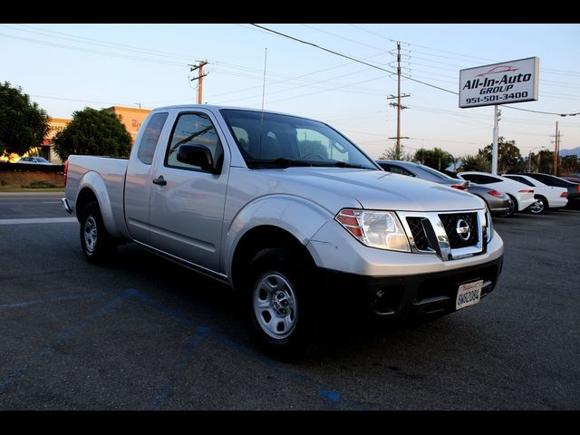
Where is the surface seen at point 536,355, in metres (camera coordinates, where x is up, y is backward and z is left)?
(-1.06, -3.62, -1.89)

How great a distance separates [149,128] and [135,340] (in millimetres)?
2445

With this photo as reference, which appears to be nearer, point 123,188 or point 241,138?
point 241,138

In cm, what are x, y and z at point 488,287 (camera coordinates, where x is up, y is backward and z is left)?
(-53, -357, -150)

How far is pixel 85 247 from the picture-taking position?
20.2 feet

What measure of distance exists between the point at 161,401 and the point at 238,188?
5.36ft

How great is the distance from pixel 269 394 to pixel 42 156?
249 ft

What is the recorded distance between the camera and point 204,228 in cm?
397

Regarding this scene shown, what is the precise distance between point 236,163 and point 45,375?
1.99 metres

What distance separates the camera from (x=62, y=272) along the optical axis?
568 centimetres

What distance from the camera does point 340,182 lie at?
3.38m

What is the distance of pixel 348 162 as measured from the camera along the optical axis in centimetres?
448

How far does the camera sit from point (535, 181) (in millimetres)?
18016

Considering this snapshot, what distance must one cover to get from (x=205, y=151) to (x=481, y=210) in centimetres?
221

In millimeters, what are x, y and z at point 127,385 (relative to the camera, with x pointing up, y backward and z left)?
(-1029, -2900, 996)

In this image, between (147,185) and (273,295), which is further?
(147,185)

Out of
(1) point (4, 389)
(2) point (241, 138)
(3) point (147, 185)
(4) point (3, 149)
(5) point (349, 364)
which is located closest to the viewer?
(1) point (4, 389)

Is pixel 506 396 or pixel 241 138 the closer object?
pixel 506 396

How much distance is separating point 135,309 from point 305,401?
2230 millimetres

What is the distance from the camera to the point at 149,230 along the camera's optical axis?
4727 millimetres

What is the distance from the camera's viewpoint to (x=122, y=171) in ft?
17.3

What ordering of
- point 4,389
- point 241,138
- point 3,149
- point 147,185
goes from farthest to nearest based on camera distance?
1. point 3,149
2. point 147,185
3. point 241,138
4. point 4,389

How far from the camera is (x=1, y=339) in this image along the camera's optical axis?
3588 millimetres
